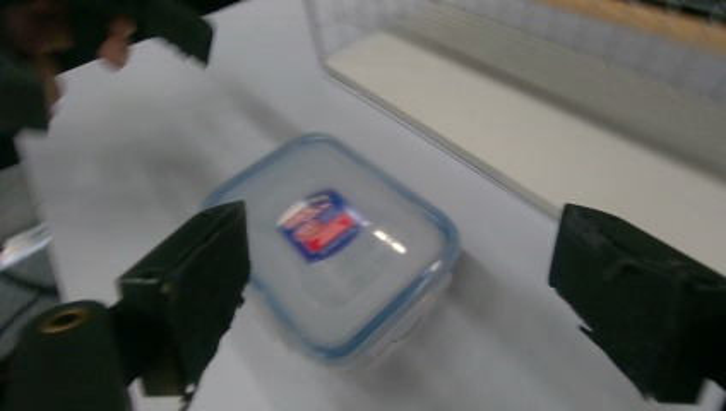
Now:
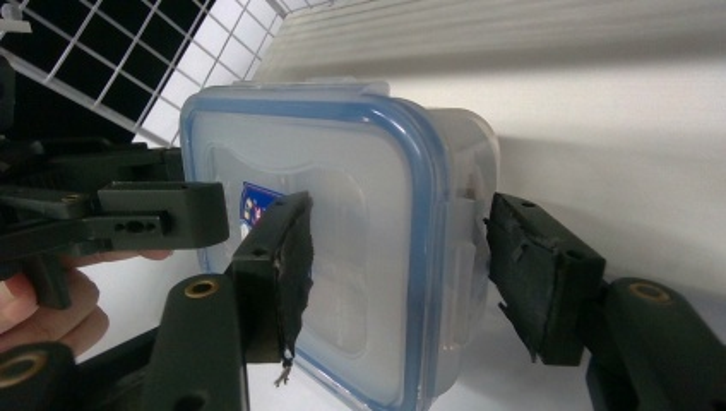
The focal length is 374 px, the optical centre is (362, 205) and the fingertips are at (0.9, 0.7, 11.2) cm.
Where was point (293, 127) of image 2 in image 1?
[513, 64]
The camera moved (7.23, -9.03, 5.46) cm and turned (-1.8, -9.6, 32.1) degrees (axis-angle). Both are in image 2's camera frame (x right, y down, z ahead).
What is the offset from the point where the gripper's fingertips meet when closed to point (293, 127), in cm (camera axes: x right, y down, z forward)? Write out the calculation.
In image 1: (513, 64)
Lens distortion: small
Corrected for the turn = (513, 64) rotated by (1.8, 9.6, -32.1) degrees = (478, -41)
Shift in x = 478 - 293 = 185 px
Pixels from centre = 478 - 362 = 116 px
Depth = (focal length * move right - pixels from centre * move ahead) / shift = (374 * 7.23 - 116 * 5.46) / 185 = (2704.02 - 633.36) / 185 = 2070.66 / 185 = 11.2 cm
Right of the camera = (x - centre x) * depth / focal length = (293 - 362) * 11.2 / 374 = -2.1 cm
Down from the camera = (y - centre y) * depth / focal length = (127 - 205) * 11.2 / 374 = -2.3 cm
From the fingertips = (right, down, depth) - fingertips = (-2.1, -2.3, 11.2) - (0.9, 0.7, 11.2) = (-3.0, -3.0, 0.0) cm
Is that point where the fingertips would close? no
